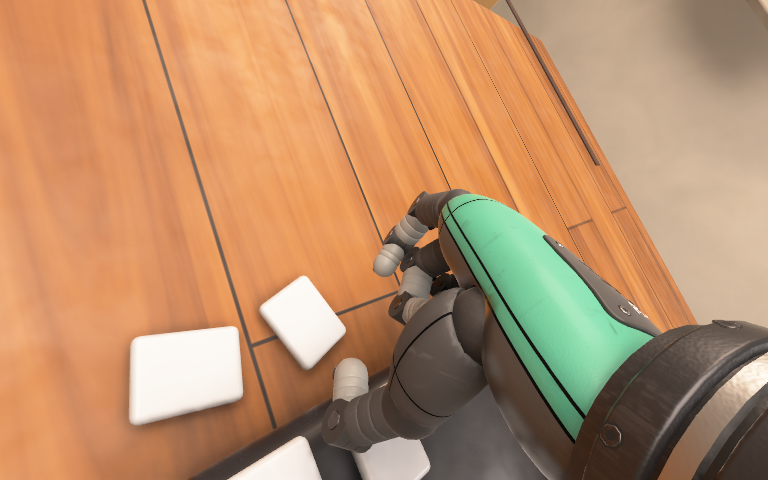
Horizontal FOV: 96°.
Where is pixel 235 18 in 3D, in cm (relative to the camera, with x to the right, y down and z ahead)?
(-12.7, -18.9, 29.6)

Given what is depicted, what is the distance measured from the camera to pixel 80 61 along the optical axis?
0.678ft

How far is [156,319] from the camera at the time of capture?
18.0 centimetres

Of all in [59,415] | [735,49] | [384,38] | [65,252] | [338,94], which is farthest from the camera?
[735,49]

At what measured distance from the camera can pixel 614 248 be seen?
0.658 meters

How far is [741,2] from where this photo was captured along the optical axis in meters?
1.515

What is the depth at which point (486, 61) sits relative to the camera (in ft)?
2.063

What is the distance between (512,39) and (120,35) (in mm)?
794

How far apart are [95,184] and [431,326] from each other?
7.80 inches

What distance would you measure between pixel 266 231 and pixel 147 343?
9.5 centimetres

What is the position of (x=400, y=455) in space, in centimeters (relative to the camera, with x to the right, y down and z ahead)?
(0.9, 11.2, 18.0)

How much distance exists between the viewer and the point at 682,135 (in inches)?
67.66

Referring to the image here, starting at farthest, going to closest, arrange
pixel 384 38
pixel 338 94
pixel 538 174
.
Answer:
pixel 538 174
pixel 384 38
pixel 338 94

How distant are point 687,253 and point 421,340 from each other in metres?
2.274

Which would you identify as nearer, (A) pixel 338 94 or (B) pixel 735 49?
(A) pixel 338 94

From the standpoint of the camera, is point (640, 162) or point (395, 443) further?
point (640, 162)

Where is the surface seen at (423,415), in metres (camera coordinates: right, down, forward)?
(0.012, 0.055, 0.109)

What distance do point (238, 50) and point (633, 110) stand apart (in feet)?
7.181

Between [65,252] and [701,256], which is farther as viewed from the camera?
[701,256]

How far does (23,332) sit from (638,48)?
2426 millimetres

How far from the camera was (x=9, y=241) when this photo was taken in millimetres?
158

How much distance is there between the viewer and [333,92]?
336 mm

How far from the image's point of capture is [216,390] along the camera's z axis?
0.177 metres
